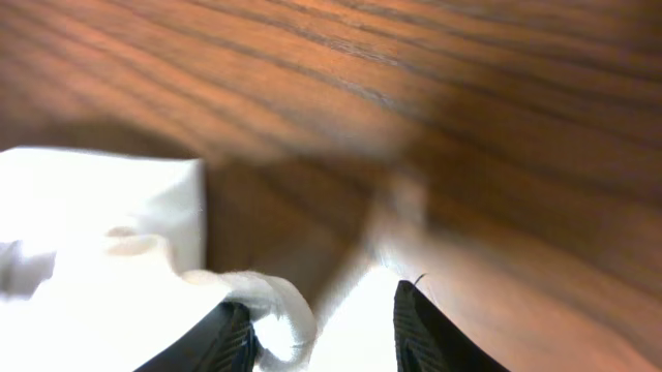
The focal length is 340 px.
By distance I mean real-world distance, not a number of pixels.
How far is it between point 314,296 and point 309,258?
0.01 m

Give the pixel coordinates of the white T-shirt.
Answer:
[84, 227]

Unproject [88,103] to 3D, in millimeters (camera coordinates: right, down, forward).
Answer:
(-111, -37, 154)

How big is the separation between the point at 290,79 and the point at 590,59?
9.0 cm

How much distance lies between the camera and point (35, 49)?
15.9 cm

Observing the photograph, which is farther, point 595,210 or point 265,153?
point 265,153

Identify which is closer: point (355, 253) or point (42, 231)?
point (355, 253)

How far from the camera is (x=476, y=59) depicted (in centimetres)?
9.9

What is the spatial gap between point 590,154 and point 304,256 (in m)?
0.10

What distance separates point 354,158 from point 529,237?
0.06m

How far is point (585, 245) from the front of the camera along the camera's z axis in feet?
0.32

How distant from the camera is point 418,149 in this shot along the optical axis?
0.358 ft

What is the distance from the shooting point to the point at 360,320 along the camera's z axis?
12.6cm

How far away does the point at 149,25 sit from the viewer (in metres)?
0.14

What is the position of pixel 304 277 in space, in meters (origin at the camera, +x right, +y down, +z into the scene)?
(-0.009, 0.036, 0.131)

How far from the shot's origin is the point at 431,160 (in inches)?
4.27

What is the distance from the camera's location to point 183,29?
13.1 cm

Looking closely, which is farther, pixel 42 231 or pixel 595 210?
pixel 42 231
